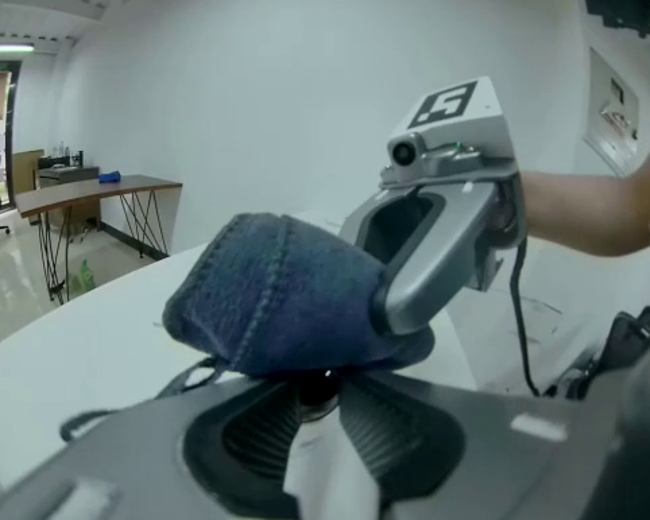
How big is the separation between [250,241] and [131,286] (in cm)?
33.5

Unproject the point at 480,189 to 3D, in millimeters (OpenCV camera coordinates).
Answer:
(95, -44, 105)

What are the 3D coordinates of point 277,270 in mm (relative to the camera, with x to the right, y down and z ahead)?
(-16, 3, 68)

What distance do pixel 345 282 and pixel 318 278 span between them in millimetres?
12

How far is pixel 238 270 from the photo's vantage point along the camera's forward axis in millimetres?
66

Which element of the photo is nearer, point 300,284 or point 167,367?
point 300,284

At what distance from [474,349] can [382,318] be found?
121.2 centimetres

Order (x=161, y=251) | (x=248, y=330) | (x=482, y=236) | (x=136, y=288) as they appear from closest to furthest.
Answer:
1. (x=248, y=330)
2. (x=482, y=236)
3. (x=136, y=288)
4. (x=161, y=251)

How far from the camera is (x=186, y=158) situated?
1087 mm

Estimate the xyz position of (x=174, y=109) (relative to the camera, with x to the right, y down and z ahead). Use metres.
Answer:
(-0.981, -1.028, 0.980)

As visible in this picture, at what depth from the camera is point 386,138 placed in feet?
2.812

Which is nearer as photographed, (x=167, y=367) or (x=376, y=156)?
(x=167, y=367)

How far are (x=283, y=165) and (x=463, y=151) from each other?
1.028m

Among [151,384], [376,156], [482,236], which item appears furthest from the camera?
[376,156]

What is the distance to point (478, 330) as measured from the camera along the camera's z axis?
2.972 feet

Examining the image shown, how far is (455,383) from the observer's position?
0.246 meters

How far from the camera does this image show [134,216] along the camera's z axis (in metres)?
1.288

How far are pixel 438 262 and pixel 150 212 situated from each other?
1857mm

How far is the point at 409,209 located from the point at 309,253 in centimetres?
9.9

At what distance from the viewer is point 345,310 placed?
0.260 feet

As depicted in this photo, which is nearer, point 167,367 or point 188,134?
point 167,367

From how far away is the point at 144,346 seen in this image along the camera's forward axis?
174mm

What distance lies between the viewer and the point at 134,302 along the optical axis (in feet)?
0.725
